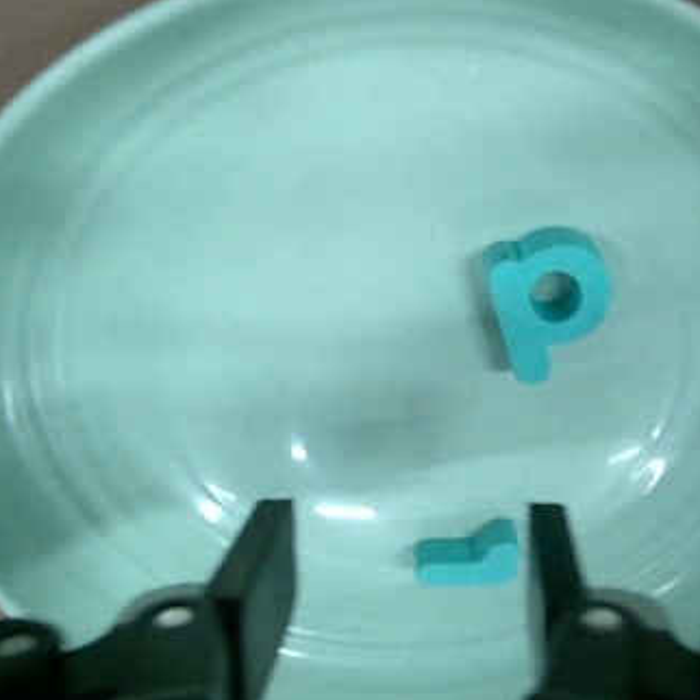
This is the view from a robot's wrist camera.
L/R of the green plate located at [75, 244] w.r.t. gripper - left
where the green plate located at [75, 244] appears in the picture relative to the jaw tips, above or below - above
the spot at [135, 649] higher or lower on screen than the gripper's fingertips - lower
